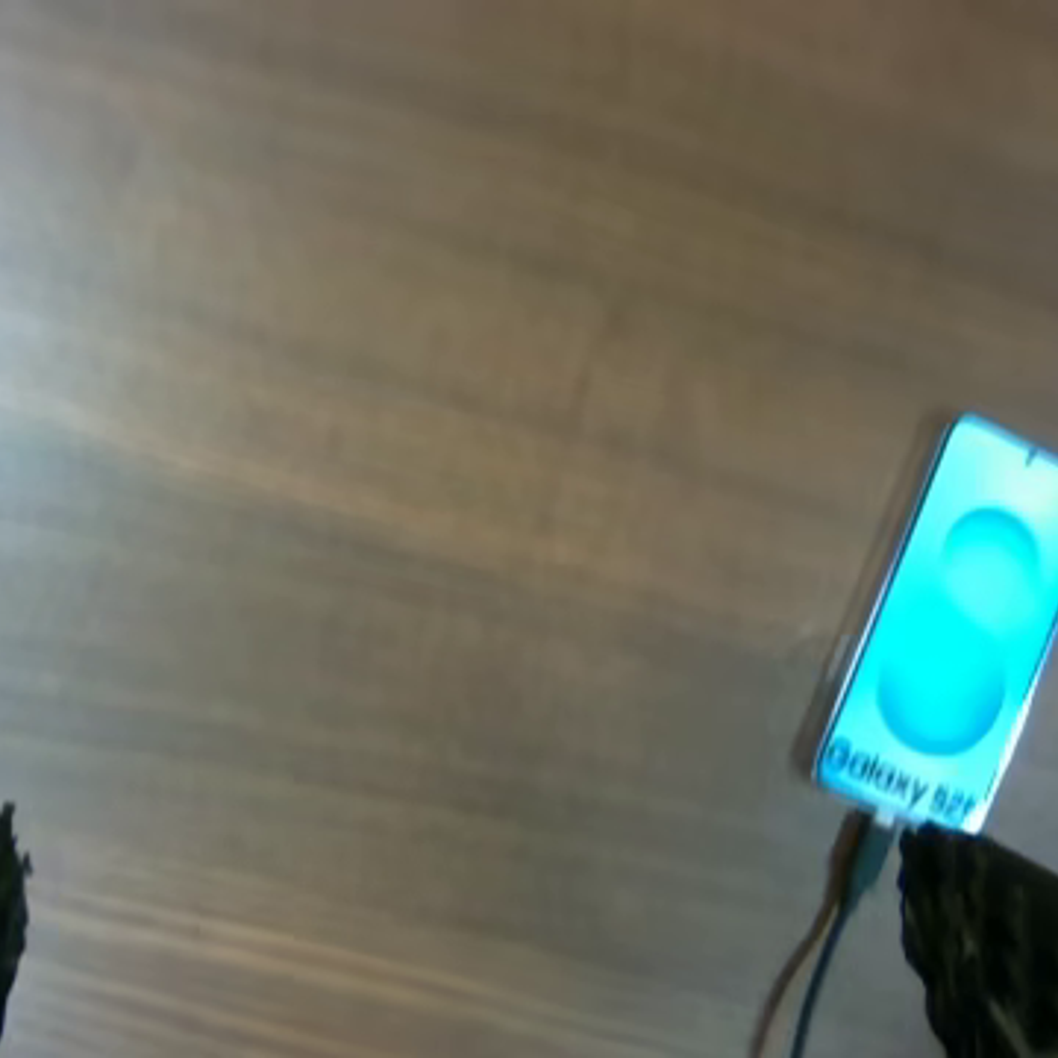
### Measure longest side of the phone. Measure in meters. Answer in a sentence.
Physically, the phone is about 0.146 m in length.

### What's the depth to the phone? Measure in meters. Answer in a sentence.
The distance from the camera to the phone is 0.347 m.

